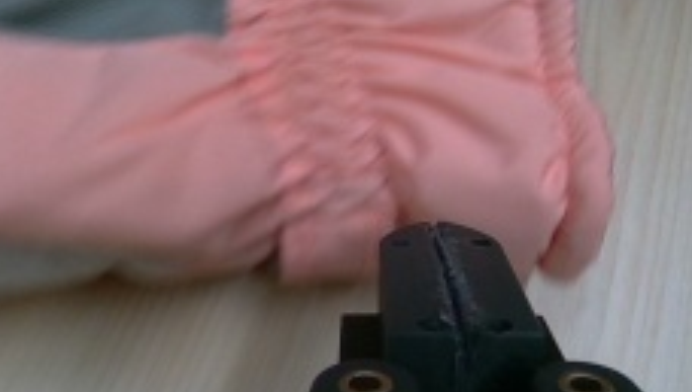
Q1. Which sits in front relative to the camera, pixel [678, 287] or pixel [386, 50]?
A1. Pixel [386, 50] is in front.

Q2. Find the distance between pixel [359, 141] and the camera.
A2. Approximately 11.2 centimetres.

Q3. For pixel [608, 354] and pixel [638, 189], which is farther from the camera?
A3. That's pixel [638, 189].

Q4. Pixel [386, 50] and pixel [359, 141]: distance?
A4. Around 1.7 centimetres, point to point.

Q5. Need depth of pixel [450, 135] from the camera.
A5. 9.9 centimetres or so.

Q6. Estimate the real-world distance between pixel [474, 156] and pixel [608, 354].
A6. It comes to 7.2 centimetres.

